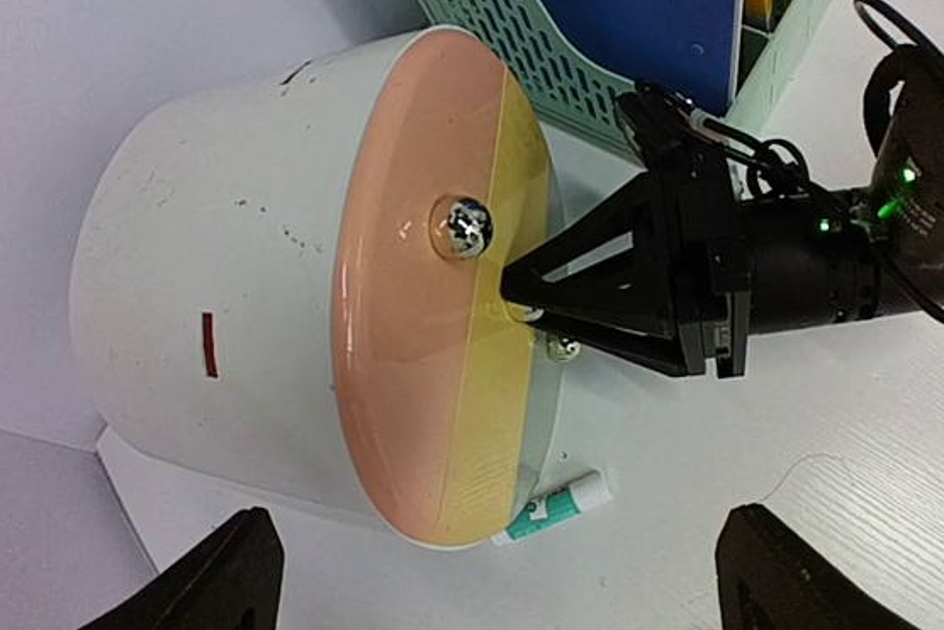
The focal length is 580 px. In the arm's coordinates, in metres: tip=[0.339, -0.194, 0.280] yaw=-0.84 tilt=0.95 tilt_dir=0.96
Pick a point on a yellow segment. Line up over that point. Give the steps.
Yellow segment: at (483, 472)
Going straight down, the gripper lands at: (629, 529)
Offset right in the image ≈ -0.049 m
Offset up in the image ≈ 0.028 m
Image right, in the arm's axes = (cos(yaw), sin(yaw)) = (cos(-0.84), sin(-0.84)) = (0.667, -0.745)
Image up, in the arm's axes = (-sin(yaw), cos(yaw)) = (0.745, 0.667)
Move = offset right * image right + offset up * image up = -0.049 * (0.667, -0.745) + 0.028 * (0.745, 0.667) = (-0.012, 0.055) m
New position = tip + move = (0.339, -0.194) + (-0.012, 0.055) = (0.327, -0.139) m
Length of the move = sqrt((-0.012)^2 + 0.055^2) = 0.056 m
Lined up already (within 0.02 m)? 0.056 >= 0.02, so no
